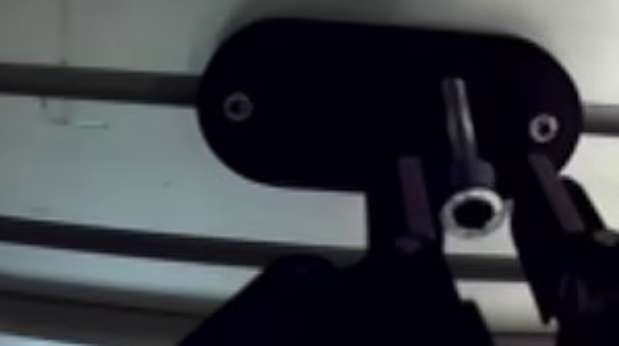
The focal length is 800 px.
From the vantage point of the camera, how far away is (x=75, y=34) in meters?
0.213

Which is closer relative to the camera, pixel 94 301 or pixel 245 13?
pixel 245 13

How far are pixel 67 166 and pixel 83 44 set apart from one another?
38mm

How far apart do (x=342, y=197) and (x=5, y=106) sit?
0.339 ft

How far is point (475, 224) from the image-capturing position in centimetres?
17.2

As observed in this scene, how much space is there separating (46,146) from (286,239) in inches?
3.02

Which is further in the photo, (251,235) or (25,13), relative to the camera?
(251,235)

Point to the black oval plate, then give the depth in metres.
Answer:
(307, 100), 0.207 metres

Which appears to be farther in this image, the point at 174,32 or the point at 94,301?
the point at 94,301

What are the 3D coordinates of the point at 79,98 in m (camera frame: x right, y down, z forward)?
(-0.066, -0.021, 0.221)

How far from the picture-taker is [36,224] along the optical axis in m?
0.243

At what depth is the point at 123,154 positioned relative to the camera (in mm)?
227

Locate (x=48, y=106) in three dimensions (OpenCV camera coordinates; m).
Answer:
(-0.076, -0.019, 0.222)

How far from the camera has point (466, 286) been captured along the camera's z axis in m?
0.241

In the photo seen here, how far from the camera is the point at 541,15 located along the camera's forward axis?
20.7 centimetres

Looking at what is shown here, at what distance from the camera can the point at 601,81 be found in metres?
0.213

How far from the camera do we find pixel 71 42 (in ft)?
0.703

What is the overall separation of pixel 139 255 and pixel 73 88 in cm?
5.6
